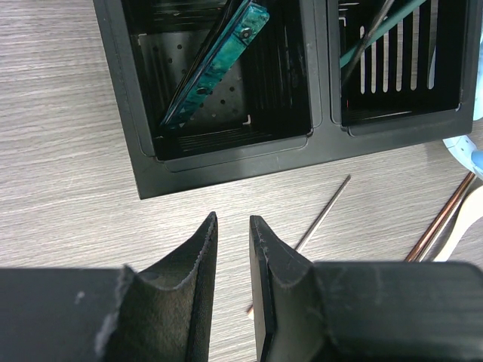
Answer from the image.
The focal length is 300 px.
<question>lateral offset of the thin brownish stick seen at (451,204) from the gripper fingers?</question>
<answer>Right 257mm</answer>
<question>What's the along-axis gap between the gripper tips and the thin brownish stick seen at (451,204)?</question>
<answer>122mm</answer>
